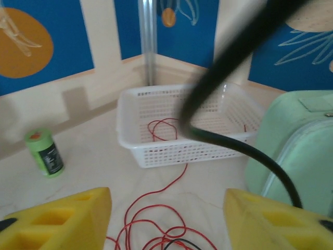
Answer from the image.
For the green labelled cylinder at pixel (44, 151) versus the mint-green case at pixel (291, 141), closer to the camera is the mint-green case.
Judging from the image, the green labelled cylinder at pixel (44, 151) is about 11.3 centimetres long.
